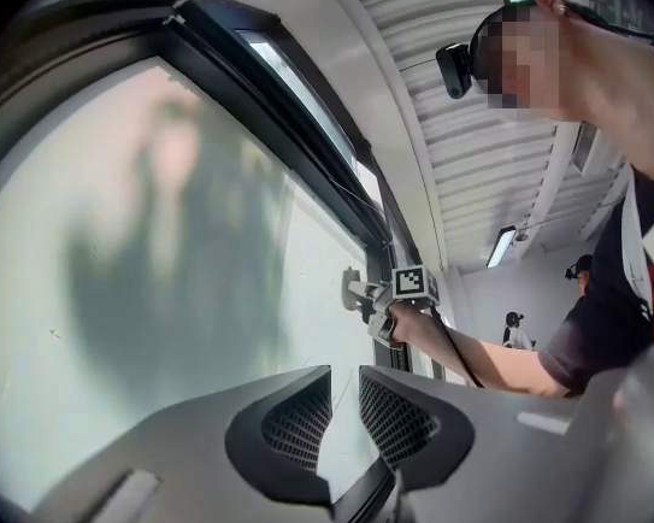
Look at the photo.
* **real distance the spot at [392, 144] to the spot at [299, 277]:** 137.6 centimeters
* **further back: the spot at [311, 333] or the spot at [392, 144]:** The spot at [392, 144]
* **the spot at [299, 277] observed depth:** 36.0 centimeters
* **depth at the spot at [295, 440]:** 6.7 centimeters
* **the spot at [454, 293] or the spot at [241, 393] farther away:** The spot at [454, 293]
